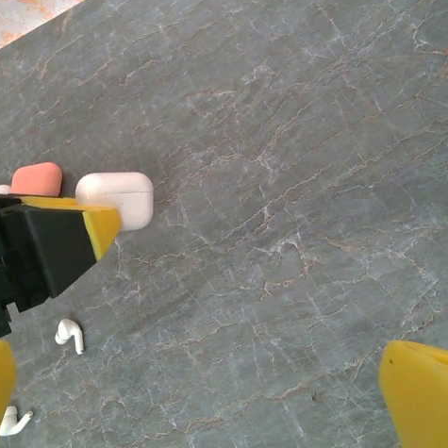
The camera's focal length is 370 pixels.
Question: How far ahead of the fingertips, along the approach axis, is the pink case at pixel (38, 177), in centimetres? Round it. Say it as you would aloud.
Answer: Twenty-eight centimetres.

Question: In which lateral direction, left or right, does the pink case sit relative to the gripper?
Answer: Left.

